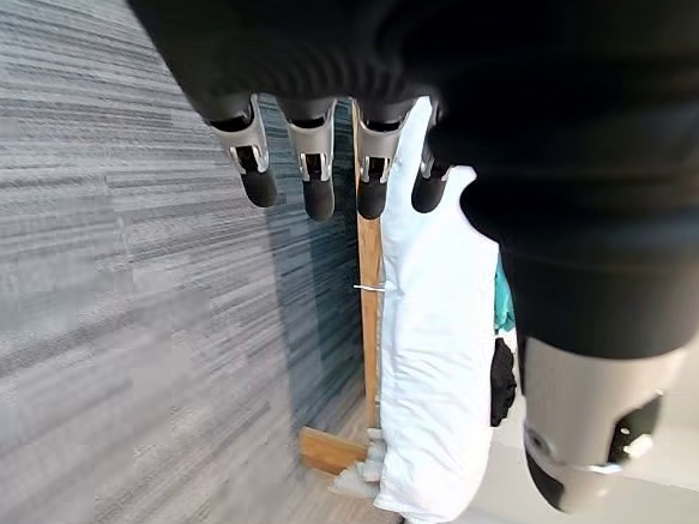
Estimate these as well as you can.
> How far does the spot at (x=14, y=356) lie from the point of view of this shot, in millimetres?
It's 511 mm away.
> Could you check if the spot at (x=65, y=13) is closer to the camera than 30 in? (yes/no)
yes
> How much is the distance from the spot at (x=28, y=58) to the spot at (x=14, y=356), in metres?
That's roughly 0.382 m.
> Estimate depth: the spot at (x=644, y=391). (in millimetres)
Its depth is about 67 mm.
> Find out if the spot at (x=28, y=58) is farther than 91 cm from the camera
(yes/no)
no
